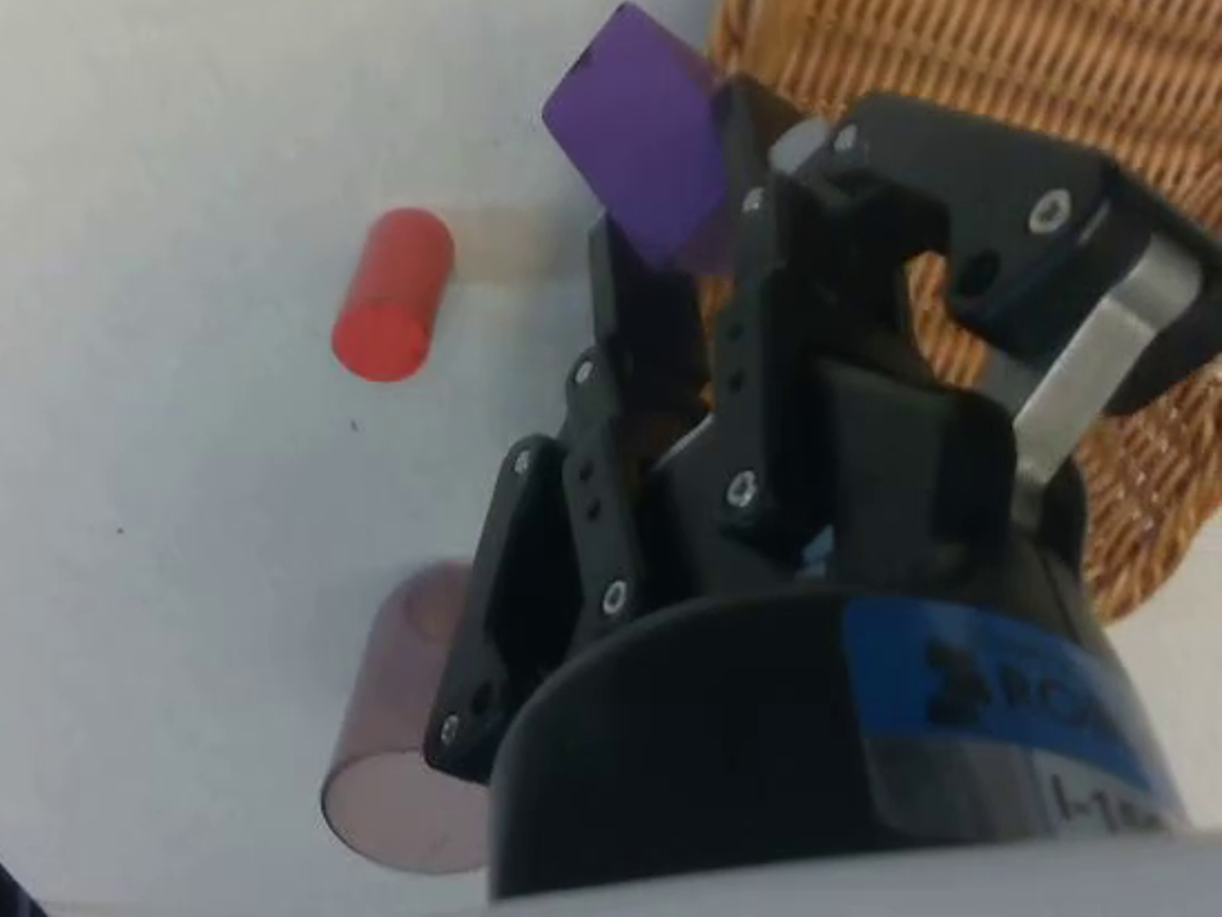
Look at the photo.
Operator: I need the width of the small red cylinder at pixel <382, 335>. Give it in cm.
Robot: 2.7cm
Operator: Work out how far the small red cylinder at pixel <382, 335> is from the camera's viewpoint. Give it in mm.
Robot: 396mm
